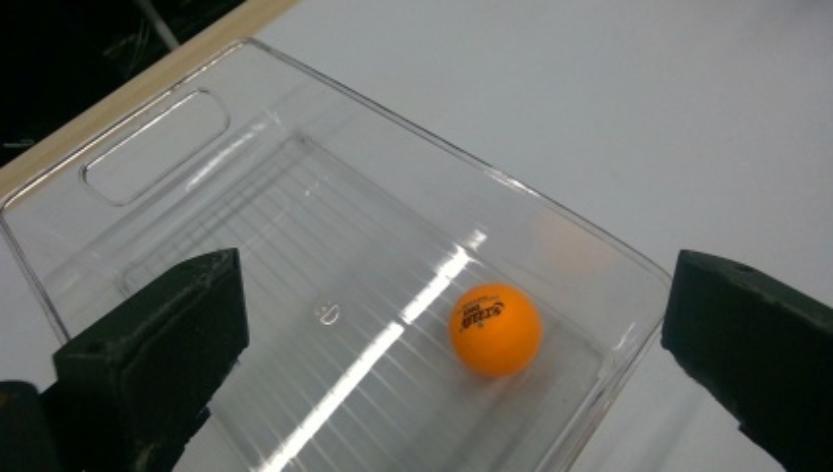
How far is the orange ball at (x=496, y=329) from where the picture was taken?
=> 17.2 centimeters.
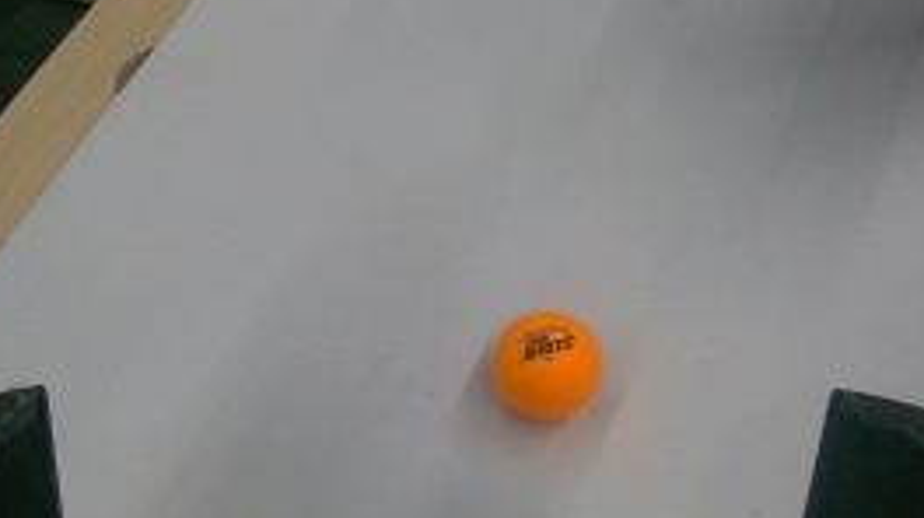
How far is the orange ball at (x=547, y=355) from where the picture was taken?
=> 26.7 centimeters.
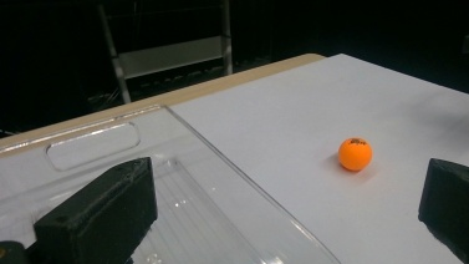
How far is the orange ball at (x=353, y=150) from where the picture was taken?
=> 32.0 centimeters.
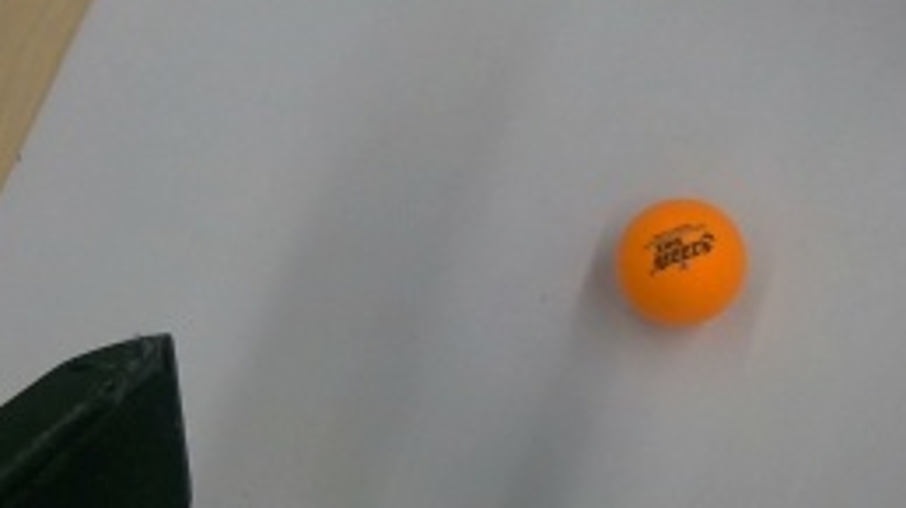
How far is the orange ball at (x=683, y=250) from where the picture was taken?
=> 22.4 centimeters.
